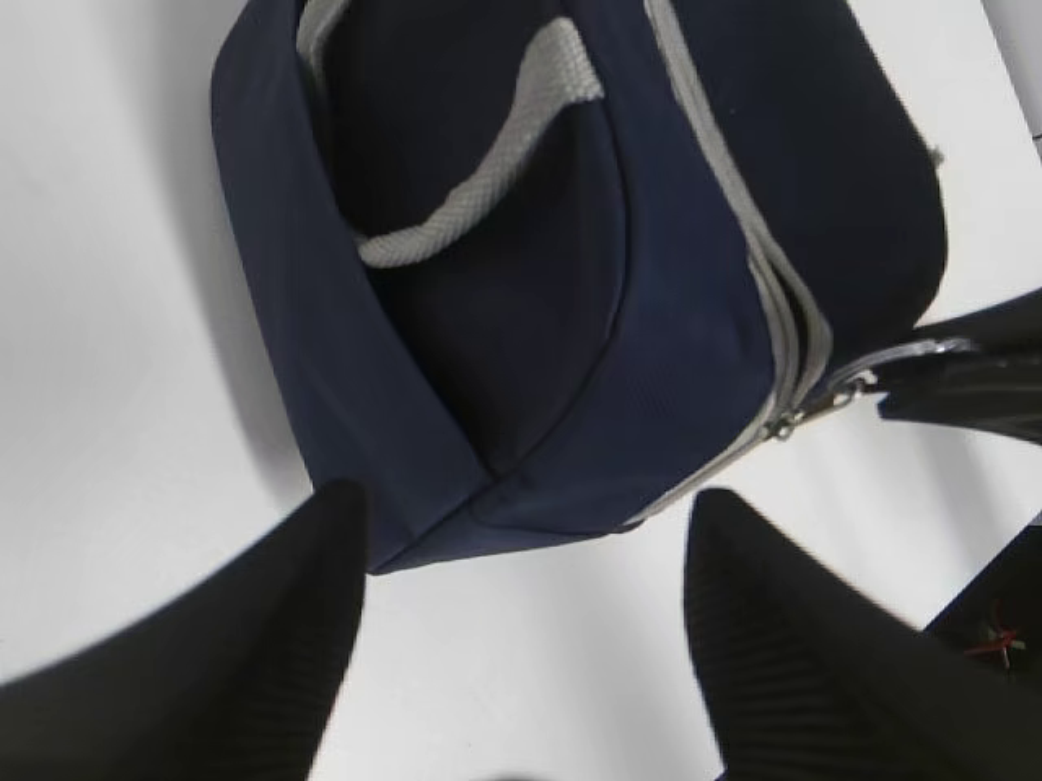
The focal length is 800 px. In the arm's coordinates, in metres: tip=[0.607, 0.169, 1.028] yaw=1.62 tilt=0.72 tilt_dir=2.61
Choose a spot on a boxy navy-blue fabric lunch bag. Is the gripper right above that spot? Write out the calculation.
Boxy navy-blue fabric lunch bag: at (562, 243)
Where the gripper would land: (270, 551)
Offset right in the image ≈ 0.033 m
Offset up in the image ≈ 0.076 m
Image right, in the arm's axes = (cos(yaw), sin(yaw)) = (cos(1.62), sin(1.62)) = (-0.049, 0.999)
Image up, in the arm's axes = (-sin(yaw), cos(yaw)) = (-0.999, -0.049)
Move = offset right × image right + offset up × image up = 0.033 × (-0.049, 0.999) + 0.076 × (-0.999, -0.049) = (-0.078, 0.029) m
New position = tip + move = (0.607, 0.169) + (-0.078, 0.029) = (0.529, 0.198) m
Length of the move = √((-0.078)² + 0.029²) = 0.083 m
Lined up (within 0.02 m)? 0.083 ≥ 0.02, so no
